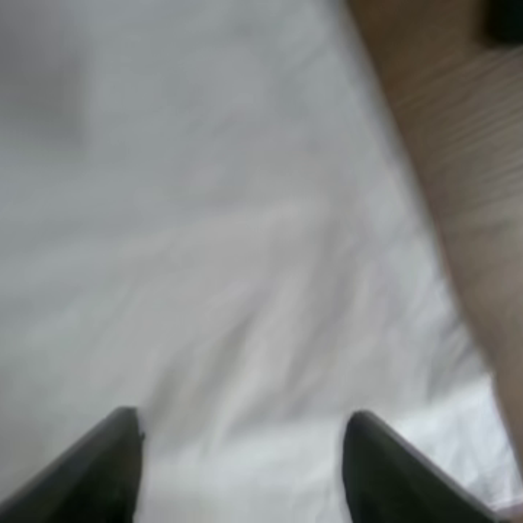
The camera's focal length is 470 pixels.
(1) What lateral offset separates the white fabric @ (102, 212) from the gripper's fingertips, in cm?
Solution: left 5.4 cm
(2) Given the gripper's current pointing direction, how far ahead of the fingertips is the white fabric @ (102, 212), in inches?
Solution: 4.0 in
